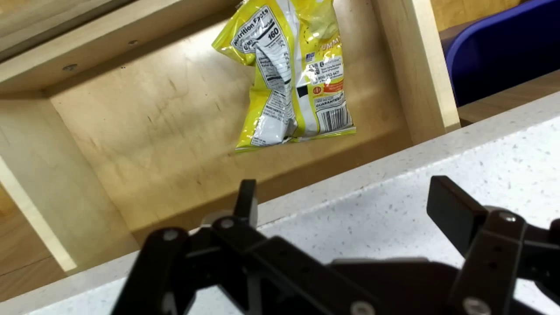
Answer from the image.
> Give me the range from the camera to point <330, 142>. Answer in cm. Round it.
36 cm
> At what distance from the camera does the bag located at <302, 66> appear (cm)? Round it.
28 cm
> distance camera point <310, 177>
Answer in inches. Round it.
14 in
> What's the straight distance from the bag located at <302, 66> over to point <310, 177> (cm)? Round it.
14 cm
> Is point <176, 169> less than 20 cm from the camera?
No
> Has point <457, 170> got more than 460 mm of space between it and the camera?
No
